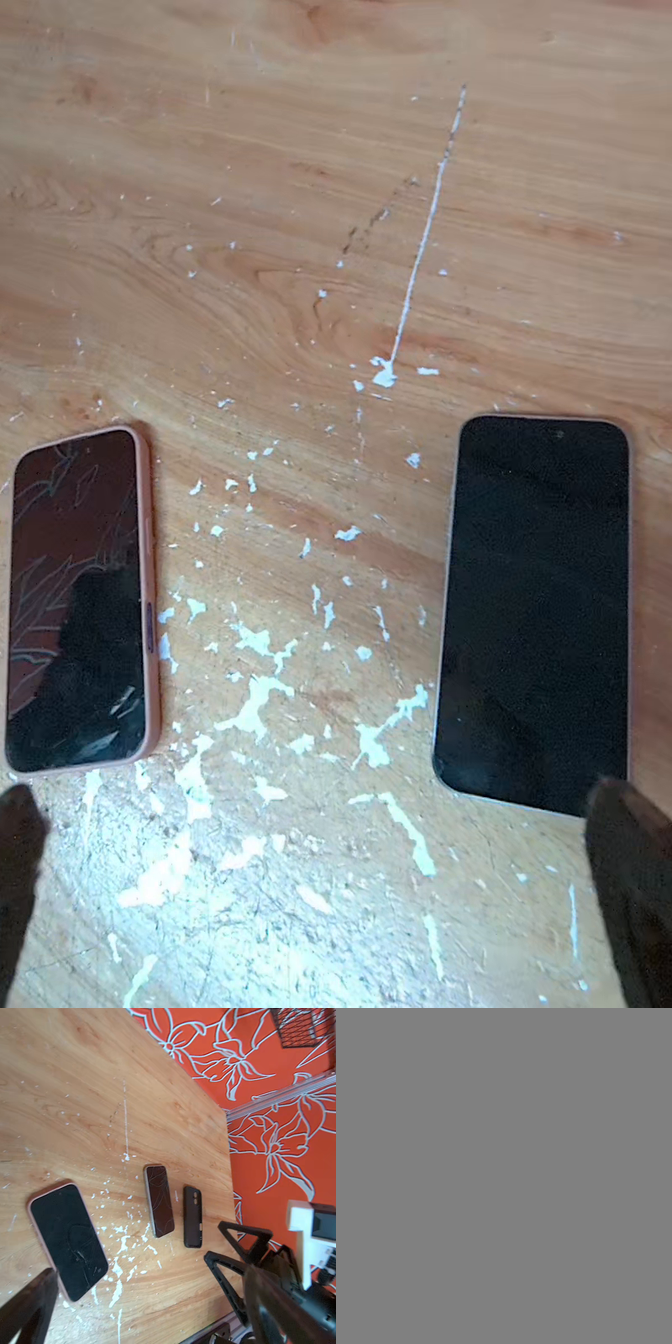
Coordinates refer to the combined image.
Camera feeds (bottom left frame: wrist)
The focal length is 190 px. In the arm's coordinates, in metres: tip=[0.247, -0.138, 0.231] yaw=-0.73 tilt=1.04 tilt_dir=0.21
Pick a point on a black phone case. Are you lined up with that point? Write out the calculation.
Black phone case: at (193, 1216)
Going straight down, the gripper lands at: (26, 1250)
Offset right in the image ≈ 0.391 m
Offset up in the image ≈ 0.059 m
Image right, in the arm's axes = (cos(yaw), sin(yaw)) = (cos(-0.73), sin(-0.73)) = (0.745, -0.667)
Image up, in the arm's axes = (-sin(yaw), cos(yaw)) = (0.667, 0.745)
Move = offset right * image right + offset up * image up = 0.391 * (0.745, -0.667) + 0.059 * (0.667, 0.745) = (0.331, -0.217) m
Goal = tip + move = (0.247, -0.138) + (0.331, -0.217) = (0.578, -0.355) m
Distance to move = sqrt(0.331^2 + (-0.217)^2) = 0.396 m
Lined up (within 0.02 m)? 0.396 >= 0.02, so no
